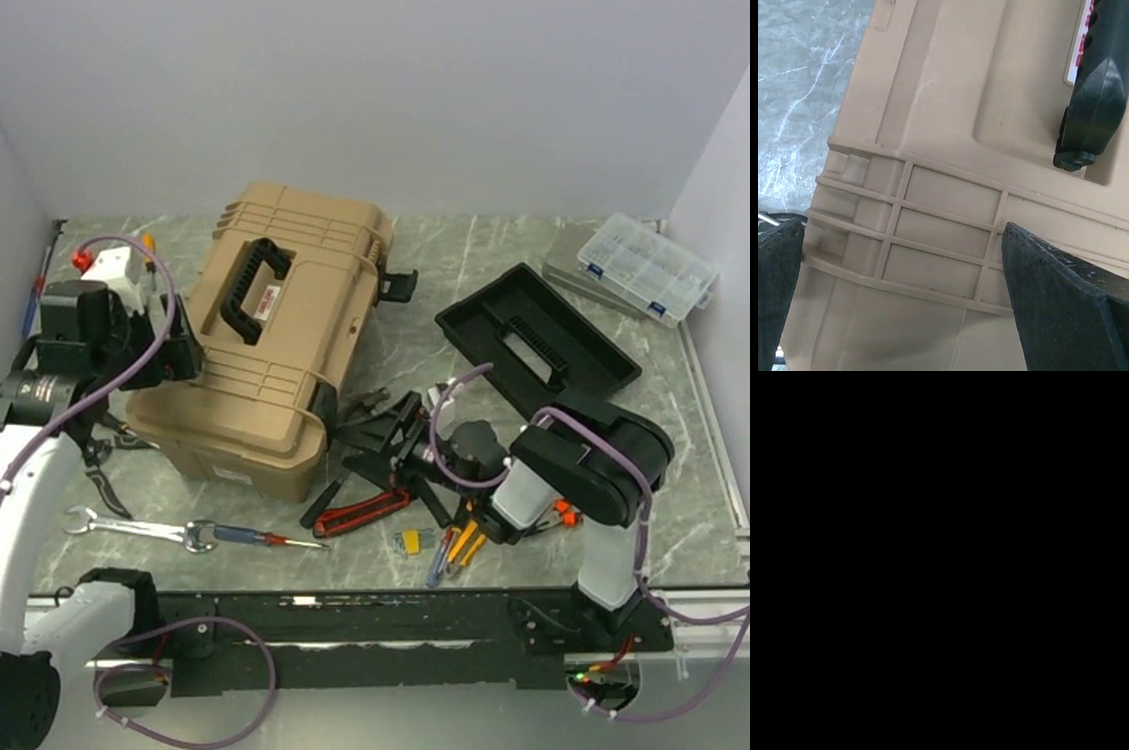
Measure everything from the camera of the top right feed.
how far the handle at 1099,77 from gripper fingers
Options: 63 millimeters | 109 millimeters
109 millimeters
